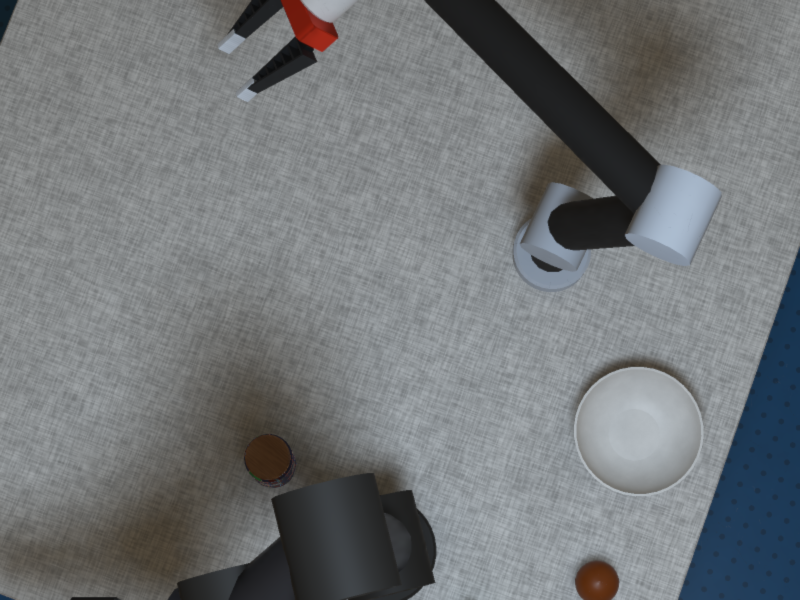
For this image, determine the depth of the jar at (270, 460). I need it in meters. Digits only.
2.70
Depth to the bowl at (638, 431), please. I need it in meters. Digits only.
2.84
quick q: the ball at (597, 581) under 2 m from the cam? Write 1 for yes and 0 for no.
0
Compute the norm of the vector from the surface at (482, 267) to the jar at (270, 460). I need it in meters. Digits only.
0.40
